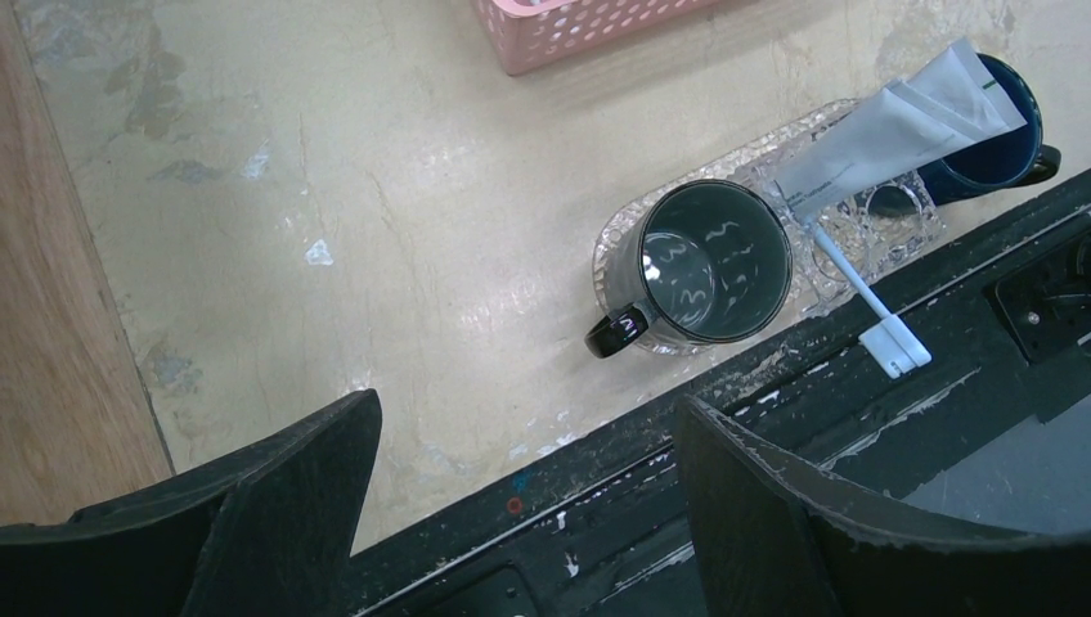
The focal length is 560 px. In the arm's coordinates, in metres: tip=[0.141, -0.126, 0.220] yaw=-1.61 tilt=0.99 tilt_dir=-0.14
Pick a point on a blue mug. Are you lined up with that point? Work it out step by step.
Blue mug: at (1009, 161)
Where the gripper would land, going straight down: (489, 395)
Gap right in the picture ≈ 0.333 m
Gap up in the picture ≈ 0.153 m
Picture right, in the arm's axes = (cos(yaw), sin(yaw)) = (cos(-1.61), sin(-1.61)) = (-0.039, -0.999)
Picture up, in the arm's axes = (-sin(yaw), cos(yaw)) = (0.999, -0.039)
Move = gap right × picture right + gap up × picture up = 0.333 × (-0.039, -0.999) + 0.153 × (0.999, -0.039) = (0.140, -0.339) m
Target = tip + move = (0.141, -0.126) + (0.140, -0.339) = (0.281, -0.465) m
Distance to move = √(0.140² + (-0.339)²) = 0.367 m
Lined up (within 0.02 m)? 0.367 ≥ 0.02, so no
